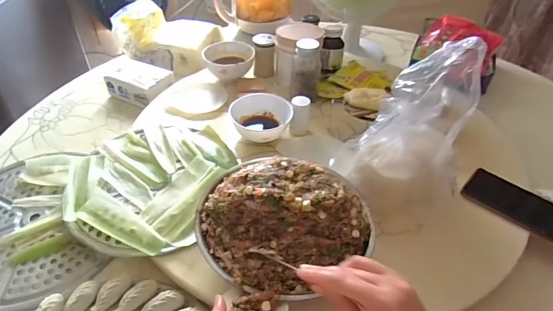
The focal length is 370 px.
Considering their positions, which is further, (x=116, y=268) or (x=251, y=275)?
(x=116, y=268)

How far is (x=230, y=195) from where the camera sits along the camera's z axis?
1.447 ft

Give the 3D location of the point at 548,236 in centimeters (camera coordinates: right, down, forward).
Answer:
(37.2, 11.4, 54.7)

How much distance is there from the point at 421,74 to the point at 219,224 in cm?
30.7

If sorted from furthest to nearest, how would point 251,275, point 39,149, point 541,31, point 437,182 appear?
point 541,31 → point 39,149 → point 437,182 → point 251,275

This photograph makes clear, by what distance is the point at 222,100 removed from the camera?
29.32 inches

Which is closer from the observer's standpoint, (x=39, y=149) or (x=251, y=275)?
(x=251, y=275)

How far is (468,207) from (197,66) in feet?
2.02

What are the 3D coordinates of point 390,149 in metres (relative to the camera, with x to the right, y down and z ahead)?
(0.154, -0.006, 0.531)

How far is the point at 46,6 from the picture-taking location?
1228 mm

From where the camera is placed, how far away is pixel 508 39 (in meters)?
1.43

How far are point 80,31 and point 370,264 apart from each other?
1493 mm

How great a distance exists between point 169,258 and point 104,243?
9.7 cm

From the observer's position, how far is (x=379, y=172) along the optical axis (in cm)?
50.9

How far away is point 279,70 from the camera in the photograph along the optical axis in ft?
2.58

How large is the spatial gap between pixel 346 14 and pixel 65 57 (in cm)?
102.6

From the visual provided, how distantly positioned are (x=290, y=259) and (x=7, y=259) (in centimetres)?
41.6

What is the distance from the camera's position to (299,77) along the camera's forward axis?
0.74m

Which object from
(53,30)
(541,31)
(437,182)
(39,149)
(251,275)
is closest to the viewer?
(251,275)

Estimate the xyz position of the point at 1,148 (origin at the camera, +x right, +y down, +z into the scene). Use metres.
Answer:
(-0.539, -0.014, 0.685)

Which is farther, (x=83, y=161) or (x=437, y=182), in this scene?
(x=83, y=161)

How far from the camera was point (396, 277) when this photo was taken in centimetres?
32.5

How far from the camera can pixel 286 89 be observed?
77.9 centimetres
